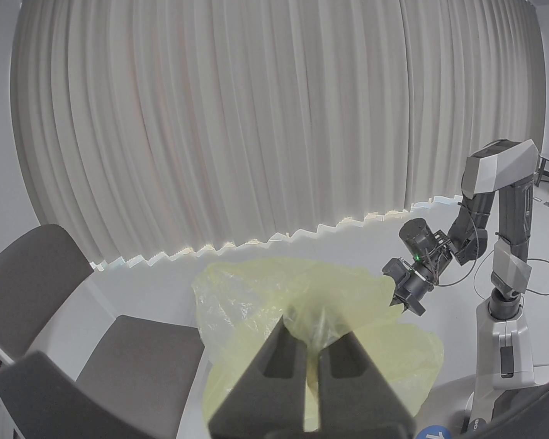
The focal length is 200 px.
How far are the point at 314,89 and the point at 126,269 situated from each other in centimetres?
204.6

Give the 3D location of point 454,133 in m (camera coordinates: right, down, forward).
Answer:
(1.489, -0.690, 1.156)

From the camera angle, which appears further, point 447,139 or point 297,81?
point 447,139

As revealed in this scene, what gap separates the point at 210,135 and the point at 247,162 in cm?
29.1

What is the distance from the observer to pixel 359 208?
1.517 meters

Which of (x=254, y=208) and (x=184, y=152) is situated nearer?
(x=184, y=152)

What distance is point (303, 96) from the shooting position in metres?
1.104

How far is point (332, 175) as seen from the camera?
1353 millimetres

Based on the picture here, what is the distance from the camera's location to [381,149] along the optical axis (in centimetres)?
126.3

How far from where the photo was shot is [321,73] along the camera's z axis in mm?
1032

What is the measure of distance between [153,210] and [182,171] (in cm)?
37.6

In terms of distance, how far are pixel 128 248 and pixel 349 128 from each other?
200.3 centimetres

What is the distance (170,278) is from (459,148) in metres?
2.552

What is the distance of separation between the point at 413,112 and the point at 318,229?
1.179 metres

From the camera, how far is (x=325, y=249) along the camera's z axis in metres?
1.390

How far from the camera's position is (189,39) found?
0.904 m

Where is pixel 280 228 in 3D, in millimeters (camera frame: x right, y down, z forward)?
(47, 73, 1589)

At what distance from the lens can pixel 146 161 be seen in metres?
1.259

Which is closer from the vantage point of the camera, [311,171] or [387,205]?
[311,171]

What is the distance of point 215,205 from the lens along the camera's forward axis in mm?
1449

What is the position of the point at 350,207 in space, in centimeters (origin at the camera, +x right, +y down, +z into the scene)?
(61.3, -9.2, 154.2)
